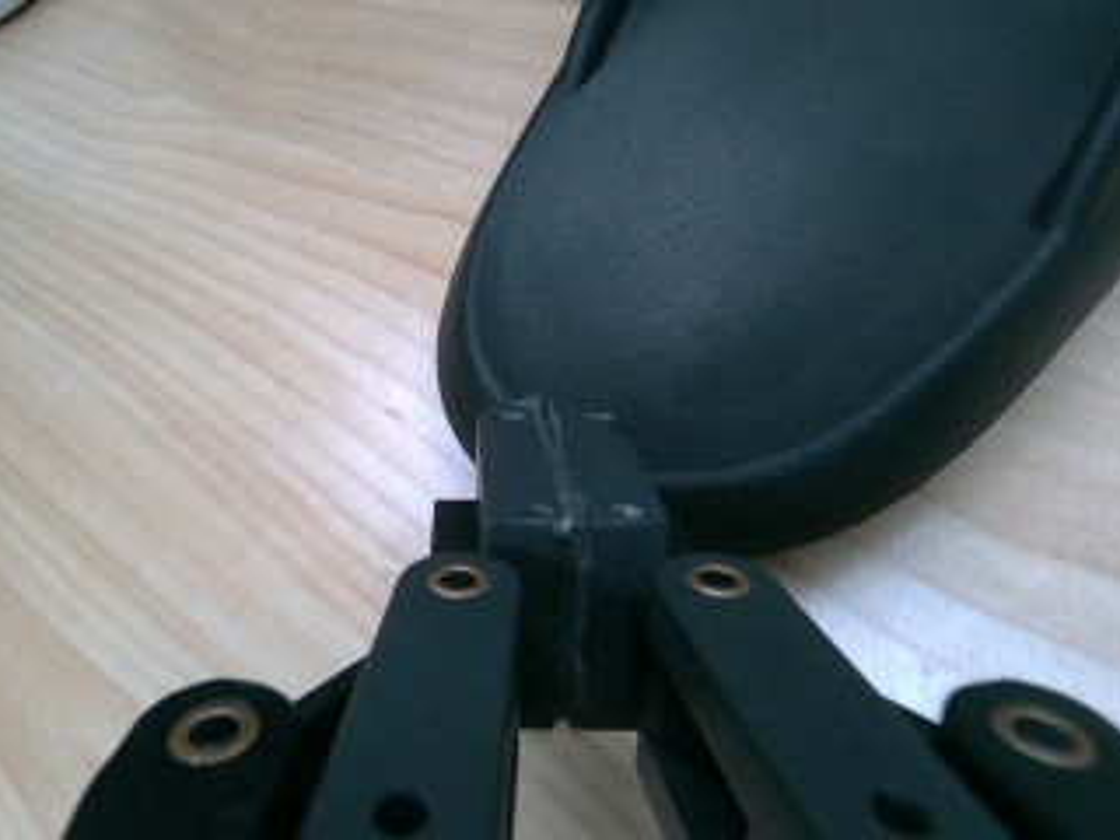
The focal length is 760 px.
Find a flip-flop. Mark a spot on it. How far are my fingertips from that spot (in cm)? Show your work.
Where the fingertips would meet: pixel (541, 463), depth ≈ 11.2 cm
Flip-flop: pixel (834, 194), depth ≈ 9.6 cm
Forward = object depth - fingertip depth = 9.6 - 11.2 = -1.6 cm
Right of the fingertips ≈ 3.6 cm
Down from the fingertips ≈ -3.5 cm
Distance = √(forward² + right² + down²) = √((-1.6)² + 3.6² + (-3.5)²) = 5.3 cm
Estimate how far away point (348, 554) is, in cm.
13.6
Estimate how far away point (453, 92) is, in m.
0.189
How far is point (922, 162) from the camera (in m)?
0.094
